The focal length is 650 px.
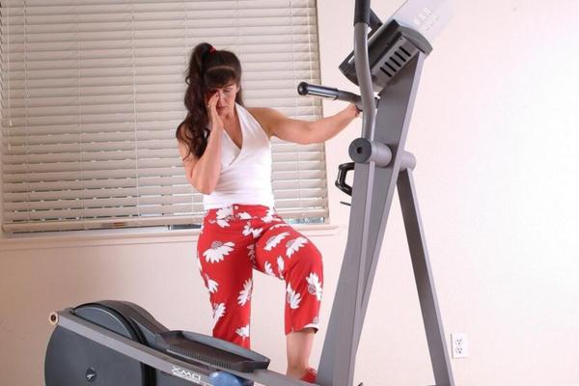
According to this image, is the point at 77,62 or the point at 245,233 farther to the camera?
the point at 77,62

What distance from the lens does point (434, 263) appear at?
307cm

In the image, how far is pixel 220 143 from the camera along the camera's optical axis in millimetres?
2082

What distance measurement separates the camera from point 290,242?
6.58 ft

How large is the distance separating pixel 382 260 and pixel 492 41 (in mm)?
1208

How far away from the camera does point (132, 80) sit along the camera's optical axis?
3.06 meters

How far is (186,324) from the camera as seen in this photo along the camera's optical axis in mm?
2932

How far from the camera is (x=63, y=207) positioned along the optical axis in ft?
9.85

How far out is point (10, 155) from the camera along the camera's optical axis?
9.86 feet

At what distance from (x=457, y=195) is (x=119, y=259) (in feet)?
5.27

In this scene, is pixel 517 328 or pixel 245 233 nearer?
pixel 245 233

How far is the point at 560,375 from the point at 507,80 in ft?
4.74

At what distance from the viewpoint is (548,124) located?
3.21 m

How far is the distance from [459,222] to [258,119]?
128 cm

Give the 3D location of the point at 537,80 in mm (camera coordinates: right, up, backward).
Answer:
(1220, 554, -3221)

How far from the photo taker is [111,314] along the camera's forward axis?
6.84 feet

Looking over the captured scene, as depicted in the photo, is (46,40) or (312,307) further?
(46,40)

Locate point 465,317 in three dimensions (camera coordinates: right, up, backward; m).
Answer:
(0.83, -0.59, -3.07)

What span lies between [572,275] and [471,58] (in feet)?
3.82

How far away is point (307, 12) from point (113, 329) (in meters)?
1.81

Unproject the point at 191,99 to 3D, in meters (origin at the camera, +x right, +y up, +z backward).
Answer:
(-0.34, 0.32, -2.24)
